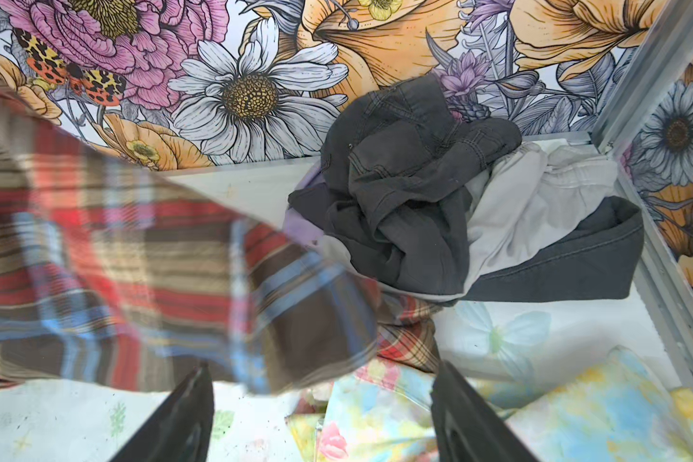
What advance is still needed to bring the fingertips level with the cloth seen at column 402, row 158? Tell me briefly.
=> 33.6 cm ahead.
which way to nudge the arm for the cloth seen at column 402, row 158, left or right
Tell me briefly.
=> Going by the photo, right.
